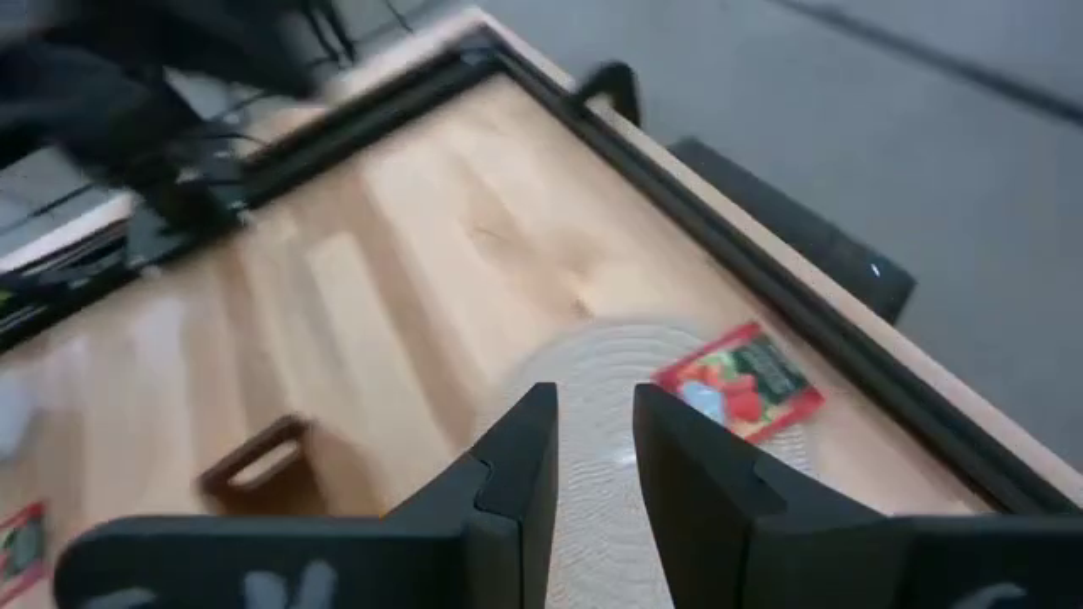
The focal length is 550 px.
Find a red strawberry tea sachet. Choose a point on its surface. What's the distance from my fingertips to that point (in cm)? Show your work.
Where the fingertips would meet: at (597, 402), depth ≈ 10.9 cm
Red strawberry tea sachet: at (738, 381), depth ≈ 32.2 cm
Ahead = object depth - fingertip depth = 32.2 - 10.9 = 21.3 cm
Right of the fingertips ≈ 10.3 cm
Down from the fingertips ≈ 2.4 cm
Straight-line distance = √(ahead² + right² + down²) = √(21.3² + 10.3² + 2.4²) = 23.8 cm
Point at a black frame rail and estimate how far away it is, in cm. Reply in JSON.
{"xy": [479, 58], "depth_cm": 59.3}
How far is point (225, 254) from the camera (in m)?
0.541
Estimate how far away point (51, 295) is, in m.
0.534
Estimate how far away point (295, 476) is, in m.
0.351
